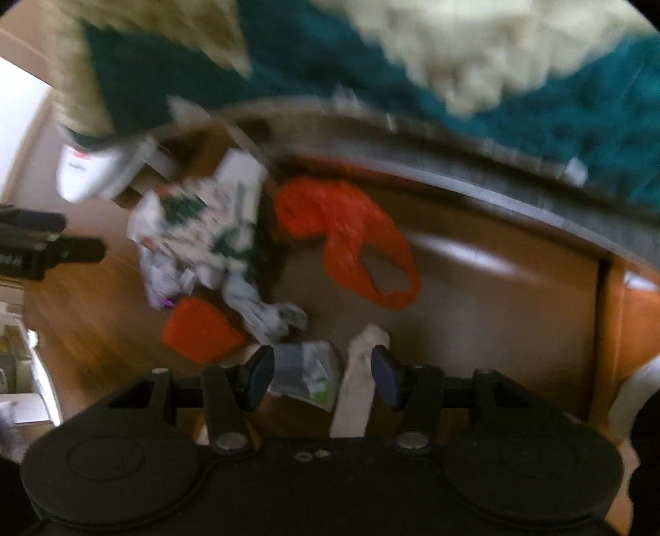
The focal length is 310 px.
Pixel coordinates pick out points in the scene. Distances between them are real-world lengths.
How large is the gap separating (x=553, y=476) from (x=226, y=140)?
1.857ft

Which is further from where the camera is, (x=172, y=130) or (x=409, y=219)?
(x=409, y=219)

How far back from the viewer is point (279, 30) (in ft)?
0.358

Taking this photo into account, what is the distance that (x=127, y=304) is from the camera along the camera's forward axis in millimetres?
505

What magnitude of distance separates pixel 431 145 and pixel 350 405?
292 millimetres

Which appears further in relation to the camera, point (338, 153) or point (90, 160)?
point (90, 160)

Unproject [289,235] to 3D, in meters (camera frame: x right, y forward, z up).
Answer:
(-0.046, 0.394, 0.059)

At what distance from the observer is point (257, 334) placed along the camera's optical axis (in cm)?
38.7

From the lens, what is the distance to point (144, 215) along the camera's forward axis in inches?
14.87

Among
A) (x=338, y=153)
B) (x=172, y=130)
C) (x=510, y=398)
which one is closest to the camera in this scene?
(x=510, y=398)

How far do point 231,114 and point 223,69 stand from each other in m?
0.047

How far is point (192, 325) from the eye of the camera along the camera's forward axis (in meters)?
0.369

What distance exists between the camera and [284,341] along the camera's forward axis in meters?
0.381

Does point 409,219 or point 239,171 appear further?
point 239,171

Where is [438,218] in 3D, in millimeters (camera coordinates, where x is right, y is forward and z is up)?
(137, 350, 75)

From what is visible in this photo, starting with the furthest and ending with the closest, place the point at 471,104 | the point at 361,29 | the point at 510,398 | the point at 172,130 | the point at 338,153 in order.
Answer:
the point at 338,153 → the point at 172,130 → the point at 471,104 → the point at 361,29 → the point at 510,398

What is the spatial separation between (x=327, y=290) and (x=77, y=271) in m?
0.656

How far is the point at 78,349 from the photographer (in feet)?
1.834

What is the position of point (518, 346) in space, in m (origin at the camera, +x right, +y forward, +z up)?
(0.225, 0.302, -0.076)

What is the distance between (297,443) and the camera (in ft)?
0.187

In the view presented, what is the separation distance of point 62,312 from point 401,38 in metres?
0.921

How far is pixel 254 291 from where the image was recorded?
38.7cm

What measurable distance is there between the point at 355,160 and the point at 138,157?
31.8 centimetres
